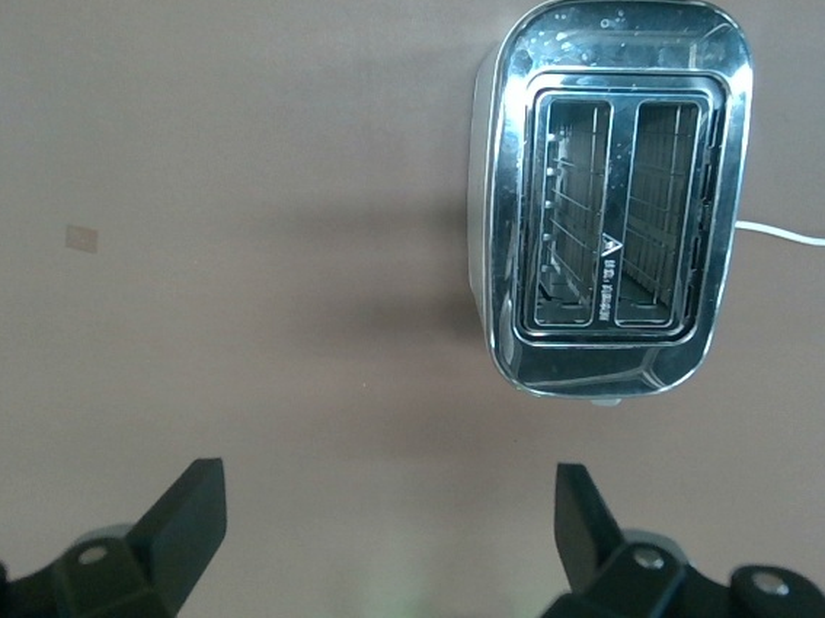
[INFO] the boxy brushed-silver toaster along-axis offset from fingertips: 188mm
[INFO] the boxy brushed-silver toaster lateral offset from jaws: Right by 121mm
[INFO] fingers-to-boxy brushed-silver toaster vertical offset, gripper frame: Up by 83mm
